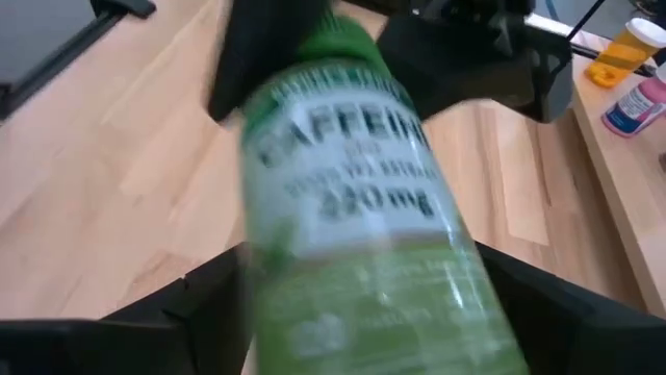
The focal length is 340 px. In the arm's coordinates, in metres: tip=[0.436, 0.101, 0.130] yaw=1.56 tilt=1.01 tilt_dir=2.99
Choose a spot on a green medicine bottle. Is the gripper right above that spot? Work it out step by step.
Green medicine bottle: at (373, 282)
Where the gripper would land: (362, 247)
Gap right in the picture ~ -0.015 m, after correcting for the viewing angle (in raw pixels, the point is right of the landing spot)
Gap up in the picture ~ -0.031 m
Picture right, in the arm's axes = (cos(yaw), sin(yaw)) = (cos(1.56), sin(1.56)) = (0.011, 1.000)
Picture up, in the arm's axes = (-sin(yaw), cos(yaw)) = (-1.000, 0.011)
Move = gap right * picture right + gap up * picture up = -0.015 * (0.011, 1.000) + (-0.031) * (-1.000, 0.011) = (0.031, -0.015) m
Goal = tip + move = (0.436, 0.101) + (0.031, -0.015) = (0.467, 0.086) m
Distance to move = sqrt(0.031**2 + (-0.015)**2) = 0.034 m
Lined up (within 0.02 m)? 0.034 >= 0.02, so no
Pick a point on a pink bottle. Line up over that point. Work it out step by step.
Pink bottle: at (637, 109)
Where the gripper would land: (362, 247)
Gap right in the picture ~ 0.311 m
Gap up in the picture ~ 0.210 m
Picture right, in the arm's axes = (cos(yaw), sin(yaw)) = (cos(1.56), sin(1.56)) = (0.011, 1.000)
Picture up, in the arm's axes = (-sin(yaw), cos(yaw)) = (-1.000, 0.011)
Move = gap right * picture right + gap up * picture up = 0.311 * (0.011, 1.000) + 0.210 * (-1.000, 0.011) = (-0.207, 0.313) m
Goal = tip + move = (0.436, 0.101) + (-0.207, 0.313) = (0.229, 0.414) m
Distance to move = sqrt((-0.207)**2 + 0.313**2) = 0.375 m
Already lined up (within 0.02 m)? 0.375 >= 0.02, so no
